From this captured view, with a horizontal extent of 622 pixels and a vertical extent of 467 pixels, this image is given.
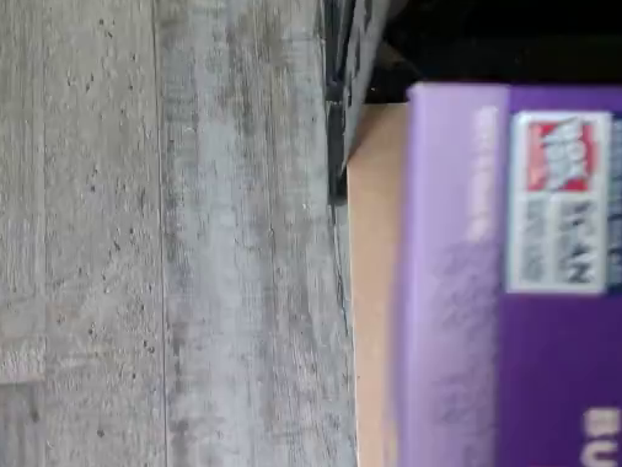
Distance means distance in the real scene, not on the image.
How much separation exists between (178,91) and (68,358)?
14.4cm

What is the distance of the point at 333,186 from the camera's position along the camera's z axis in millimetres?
379

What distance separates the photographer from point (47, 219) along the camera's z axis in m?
0.374

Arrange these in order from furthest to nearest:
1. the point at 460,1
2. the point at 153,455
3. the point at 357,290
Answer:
the point at 153,455 > the point at 357,290 > the point at 460,1

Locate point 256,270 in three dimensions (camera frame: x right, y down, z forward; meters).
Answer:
(-0.028, 0.019, 0.375)

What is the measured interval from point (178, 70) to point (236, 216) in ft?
0.267

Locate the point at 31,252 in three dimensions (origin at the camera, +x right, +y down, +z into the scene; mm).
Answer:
(-138, 9, 372)

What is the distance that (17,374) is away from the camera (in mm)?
365

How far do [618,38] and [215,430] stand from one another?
0.820ft

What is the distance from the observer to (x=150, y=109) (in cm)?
38.2

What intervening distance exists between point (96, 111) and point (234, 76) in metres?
0.072

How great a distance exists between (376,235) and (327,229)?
7.7 cm

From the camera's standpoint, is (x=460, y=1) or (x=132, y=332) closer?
(x=460, y=1)

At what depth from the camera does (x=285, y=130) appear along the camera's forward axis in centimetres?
38.4

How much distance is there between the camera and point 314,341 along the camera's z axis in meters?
0.372

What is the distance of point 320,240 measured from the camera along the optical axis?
14.89 inches

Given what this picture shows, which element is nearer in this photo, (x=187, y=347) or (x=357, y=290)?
(x=357, y=290)

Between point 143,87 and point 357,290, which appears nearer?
point 357,290

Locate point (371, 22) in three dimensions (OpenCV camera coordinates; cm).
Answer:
(1.4, -4.9, 17.2)

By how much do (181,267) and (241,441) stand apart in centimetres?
9.1

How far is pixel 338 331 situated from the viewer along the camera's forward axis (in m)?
0.373

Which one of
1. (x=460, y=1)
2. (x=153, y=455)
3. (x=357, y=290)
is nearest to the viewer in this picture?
(x=460, y=1)

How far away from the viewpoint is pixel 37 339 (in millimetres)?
367
